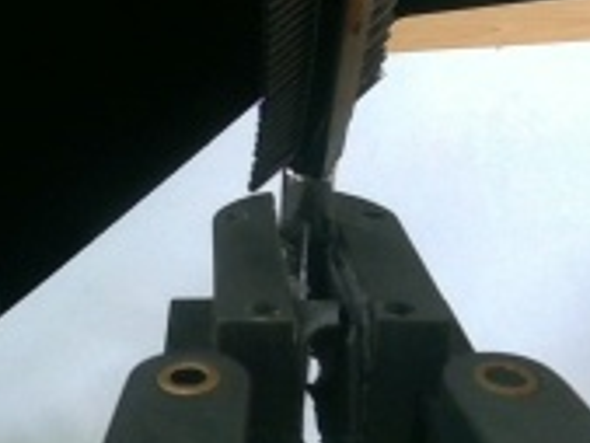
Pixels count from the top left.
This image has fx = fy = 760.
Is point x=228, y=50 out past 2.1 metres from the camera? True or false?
false
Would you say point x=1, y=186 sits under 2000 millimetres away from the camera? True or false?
true
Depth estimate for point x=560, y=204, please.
34.3 centimetres
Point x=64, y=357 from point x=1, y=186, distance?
78.3 centimetres
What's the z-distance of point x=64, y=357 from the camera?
43.4 centimetres
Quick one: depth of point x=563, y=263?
31.1 centimetres
